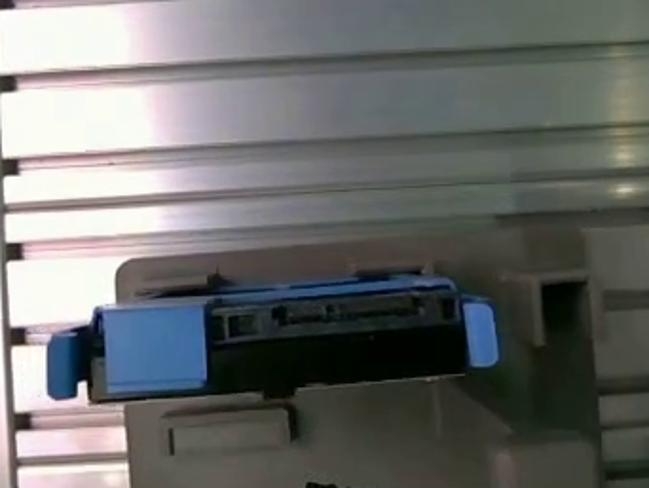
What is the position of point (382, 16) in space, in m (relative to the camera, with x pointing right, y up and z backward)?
(0.027, 0.109, -0.355)

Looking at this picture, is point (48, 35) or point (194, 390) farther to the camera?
point (48, 35)

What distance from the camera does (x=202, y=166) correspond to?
35.2 centimetres

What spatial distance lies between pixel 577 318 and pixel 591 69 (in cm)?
12.1

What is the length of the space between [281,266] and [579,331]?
134 millimetres

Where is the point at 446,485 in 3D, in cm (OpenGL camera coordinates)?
(5.6, -11.1, -35.1)

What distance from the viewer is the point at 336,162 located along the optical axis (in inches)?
13.96

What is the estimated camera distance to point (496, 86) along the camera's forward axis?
358mm

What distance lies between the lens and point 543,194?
1.178 feet

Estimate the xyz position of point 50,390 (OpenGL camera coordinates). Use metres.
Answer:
(-0.068, -0.036, -0.184)

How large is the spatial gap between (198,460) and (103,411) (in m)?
0.05

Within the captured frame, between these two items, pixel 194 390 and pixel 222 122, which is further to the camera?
pixel 222 122

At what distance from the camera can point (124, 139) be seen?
1.148 feet

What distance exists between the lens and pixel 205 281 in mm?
332

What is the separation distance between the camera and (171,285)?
33.1cm

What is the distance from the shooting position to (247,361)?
0.20 meters

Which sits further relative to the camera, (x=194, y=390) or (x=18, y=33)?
(x=18, y=33)

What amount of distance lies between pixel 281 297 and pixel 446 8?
0.666ft

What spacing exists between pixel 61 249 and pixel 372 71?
0.17 meters

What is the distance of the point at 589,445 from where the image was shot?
213 millimetres

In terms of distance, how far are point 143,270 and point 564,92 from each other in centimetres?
21.6
